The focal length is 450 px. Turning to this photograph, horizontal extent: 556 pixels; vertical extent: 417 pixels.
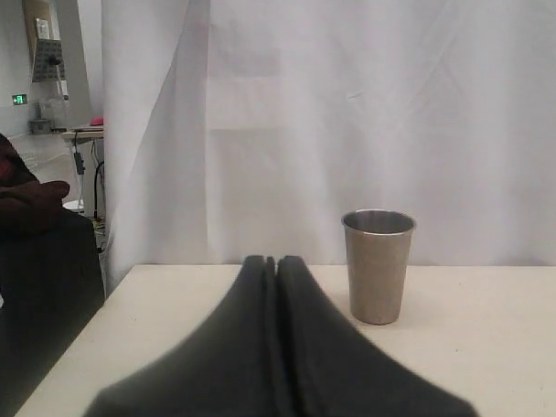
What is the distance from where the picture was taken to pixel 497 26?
60.5 cm

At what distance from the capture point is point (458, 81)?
63.1 centimetres

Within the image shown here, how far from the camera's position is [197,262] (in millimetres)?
730

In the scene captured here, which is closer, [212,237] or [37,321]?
[37,321]

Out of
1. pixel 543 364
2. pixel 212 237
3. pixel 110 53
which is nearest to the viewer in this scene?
pixel 543 364

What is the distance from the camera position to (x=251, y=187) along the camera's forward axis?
68.1cm

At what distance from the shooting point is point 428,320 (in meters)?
0.574

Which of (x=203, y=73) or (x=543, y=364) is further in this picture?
(x=203, y=73)

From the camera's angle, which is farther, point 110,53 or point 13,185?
point 13,185

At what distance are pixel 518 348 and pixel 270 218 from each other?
36.5 centimetres

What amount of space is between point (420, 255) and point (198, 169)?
37.4 centimetres

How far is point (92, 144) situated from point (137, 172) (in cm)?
238.3

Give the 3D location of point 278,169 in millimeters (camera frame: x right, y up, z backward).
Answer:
(1, 58, -671)

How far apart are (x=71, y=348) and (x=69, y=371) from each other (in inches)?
1.71

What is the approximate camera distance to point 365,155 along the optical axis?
66.7 centimetres

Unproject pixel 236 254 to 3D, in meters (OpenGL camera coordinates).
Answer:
(-0.067, -0.074, -0.724)

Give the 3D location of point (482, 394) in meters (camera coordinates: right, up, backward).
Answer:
(0.199, -0.181, -0.450)

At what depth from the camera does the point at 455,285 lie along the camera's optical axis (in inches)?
26.04

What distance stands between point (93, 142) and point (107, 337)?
2.487 m

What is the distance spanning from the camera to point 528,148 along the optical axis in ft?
2.166

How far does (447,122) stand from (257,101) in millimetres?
277

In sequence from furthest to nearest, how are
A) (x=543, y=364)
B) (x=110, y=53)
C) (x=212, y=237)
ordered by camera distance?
(x=212, y=237)
(x=110, y=53)
(x=543, y=364)

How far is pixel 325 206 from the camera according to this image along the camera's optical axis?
69.4cm
